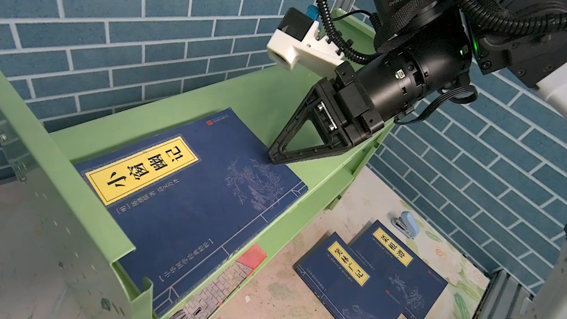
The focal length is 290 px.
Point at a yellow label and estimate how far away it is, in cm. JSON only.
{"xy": [131, 173], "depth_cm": 24.5}
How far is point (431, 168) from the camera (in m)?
0.792
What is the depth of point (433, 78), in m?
0.235
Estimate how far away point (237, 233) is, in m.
0.239
